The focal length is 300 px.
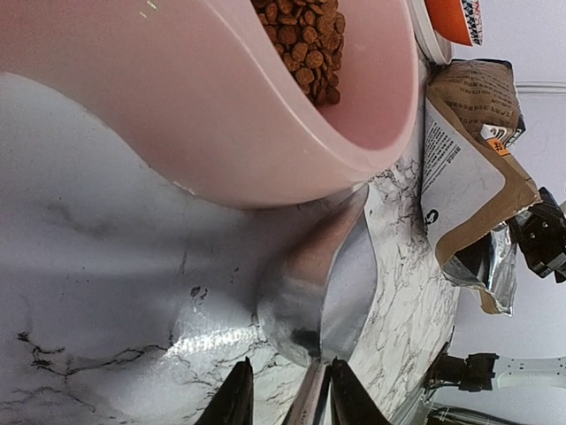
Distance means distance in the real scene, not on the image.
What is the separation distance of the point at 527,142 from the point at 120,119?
3.164 ft

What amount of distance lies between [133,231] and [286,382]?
120mm

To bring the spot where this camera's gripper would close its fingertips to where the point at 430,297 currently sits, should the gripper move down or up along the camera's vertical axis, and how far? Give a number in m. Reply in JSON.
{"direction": "down", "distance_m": 0.064}

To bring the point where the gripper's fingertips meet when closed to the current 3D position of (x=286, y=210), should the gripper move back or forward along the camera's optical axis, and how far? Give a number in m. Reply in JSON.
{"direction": "forward", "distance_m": 0.048}

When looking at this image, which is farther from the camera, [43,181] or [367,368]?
[367,368]

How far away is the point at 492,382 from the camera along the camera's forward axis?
46.5cm

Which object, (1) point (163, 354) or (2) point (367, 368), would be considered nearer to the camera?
(1) point (163, 354)

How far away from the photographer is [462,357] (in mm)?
733

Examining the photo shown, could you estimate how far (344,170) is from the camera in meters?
0.09

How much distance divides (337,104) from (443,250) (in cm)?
18.3

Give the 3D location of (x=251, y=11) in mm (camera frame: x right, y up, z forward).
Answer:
(-7, 41, 49)

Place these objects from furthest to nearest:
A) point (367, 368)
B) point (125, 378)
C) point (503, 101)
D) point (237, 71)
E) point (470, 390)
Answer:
point (470, 390) > point (503, 101) > point (367, 368) > point (125, 378) > point (237, 71)

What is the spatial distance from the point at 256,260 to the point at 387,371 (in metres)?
0.25

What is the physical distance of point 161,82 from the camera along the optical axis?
58 mm

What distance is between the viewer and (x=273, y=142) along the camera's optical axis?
71mm

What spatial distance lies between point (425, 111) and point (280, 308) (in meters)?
0.31

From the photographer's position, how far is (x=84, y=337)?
7.3 centimetres

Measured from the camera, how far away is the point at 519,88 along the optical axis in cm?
64.7

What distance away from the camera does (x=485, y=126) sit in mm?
244

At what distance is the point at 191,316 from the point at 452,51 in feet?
1.63

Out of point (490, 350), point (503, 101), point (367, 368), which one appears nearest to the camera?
point (367, 368)

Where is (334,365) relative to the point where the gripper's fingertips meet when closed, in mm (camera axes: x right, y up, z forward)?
(14, 7, -7)

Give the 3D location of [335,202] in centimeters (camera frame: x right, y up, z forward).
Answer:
(2.7, 0.9, 17.3)

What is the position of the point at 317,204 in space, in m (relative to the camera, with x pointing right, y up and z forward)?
(0.016, 0.007, 0.160)

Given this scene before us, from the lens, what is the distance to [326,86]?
5.33 inches

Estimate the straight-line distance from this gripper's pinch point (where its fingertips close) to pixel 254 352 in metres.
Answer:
0.04

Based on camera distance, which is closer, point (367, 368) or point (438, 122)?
point (367, 368)
